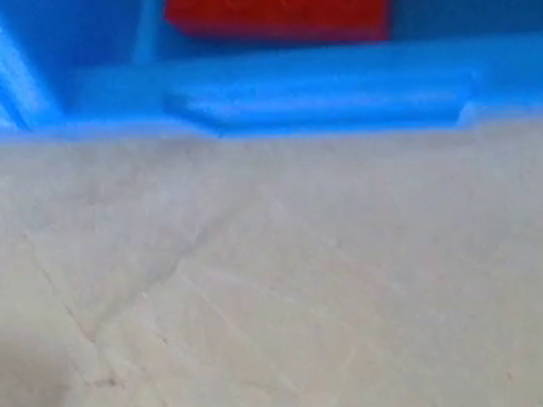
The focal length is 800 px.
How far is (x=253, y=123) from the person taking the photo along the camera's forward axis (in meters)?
0.219

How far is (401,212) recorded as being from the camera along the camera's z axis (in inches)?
9.39

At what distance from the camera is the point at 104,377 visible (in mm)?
259

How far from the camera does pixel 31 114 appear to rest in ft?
0.670

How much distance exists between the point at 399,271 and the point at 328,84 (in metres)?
0.072

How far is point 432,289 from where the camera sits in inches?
9.26

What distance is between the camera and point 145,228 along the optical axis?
25.9 cm

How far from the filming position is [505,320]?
230mm

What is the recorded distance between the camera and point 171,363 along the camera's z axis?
254mm

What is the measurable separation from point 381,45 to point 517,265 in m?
0.081

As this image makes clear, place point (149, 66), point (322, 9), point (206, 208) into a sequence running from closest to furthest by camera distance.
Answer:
point (149, 66) < point (322, 9) < point (206, 208)

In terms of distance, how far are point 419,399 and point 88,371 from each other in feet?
0.353

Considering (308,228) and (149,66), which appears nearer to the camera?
(149,66)

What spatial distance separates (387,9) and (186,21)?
0.058m

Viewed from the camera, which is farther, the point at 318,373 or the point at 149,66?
the point at 318,373

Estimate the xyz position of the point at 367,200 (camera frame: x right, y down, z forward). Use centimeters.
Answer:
(2.8, -0.1, 24.1)

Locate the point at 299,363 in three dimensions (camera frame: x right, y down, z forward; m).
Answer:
(0.009, 0.049, 0.243)

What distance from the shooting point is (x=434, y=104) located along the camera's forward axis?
0.198m

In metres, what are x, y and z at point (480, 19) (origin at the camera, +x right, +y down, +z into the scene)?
(0.059, -0.052, 0.234)

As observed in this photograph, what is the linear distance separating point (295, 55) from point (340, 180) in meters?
0.060

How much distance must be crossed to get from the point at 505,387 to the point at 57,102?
0.146 metres

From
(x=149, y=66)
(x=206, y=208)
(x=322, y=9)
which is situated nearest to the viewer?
(x=149, y=66)
